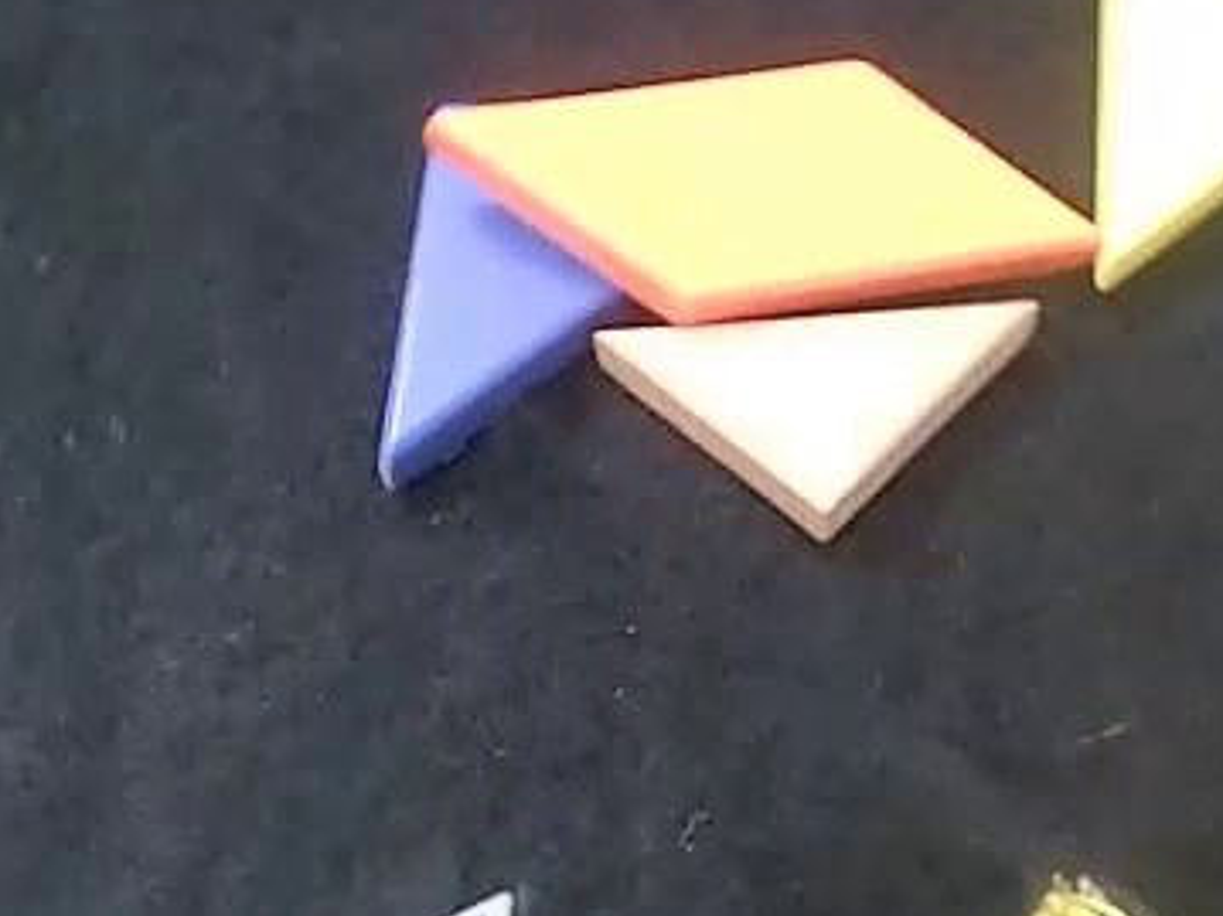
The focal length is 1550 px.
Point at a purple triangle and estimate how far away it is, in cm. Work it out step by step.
Location: (482, 332)
Opposite edges: (382, 427), (532, 229)
Apparent size = sqrt((532 - 382)**2 + (427 - 229)**2) = 248 px
True size ~ 2.8 cm
Distance = focal length * true size / apparent size = 1550 * 2.8 / 248 = 17.5 cm
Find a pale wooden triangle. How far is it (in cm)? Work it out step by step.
Location: (819, 396)
Opposite edges: (817, 318), (833, 535)
Apparent size = sqrt((833 - 817)**2 + (535 - 318)**2) = 218 px
True size ~ 2.4 cm
Distance = focal length * true size / apparent size = 1550 * 2.4 / 218 = 17.1 cm
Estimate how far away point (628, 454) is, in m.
0.174
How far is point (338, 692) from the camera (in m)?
0.170
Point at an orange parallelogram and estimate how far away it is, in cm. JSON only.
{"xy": [761, 185], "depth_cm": 16.8}
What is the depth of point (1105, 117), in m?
0.180
